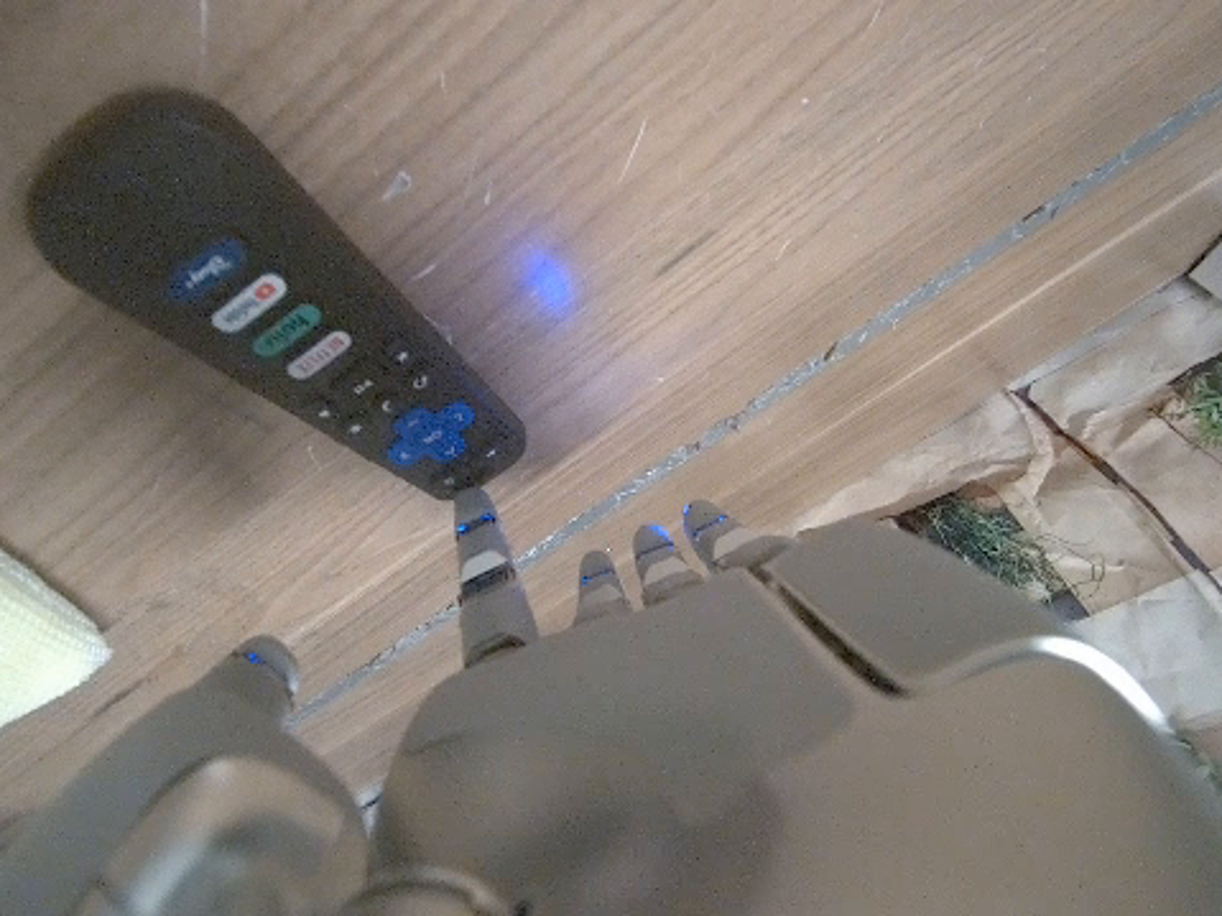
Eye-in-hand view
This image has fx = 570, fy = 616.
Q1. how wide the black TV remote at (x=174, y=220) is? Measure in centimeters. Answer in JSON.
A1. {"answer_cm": 4.1}

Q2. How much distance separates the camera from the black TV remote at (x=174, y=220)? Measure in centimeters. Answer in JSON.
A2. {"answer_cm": 10.3}

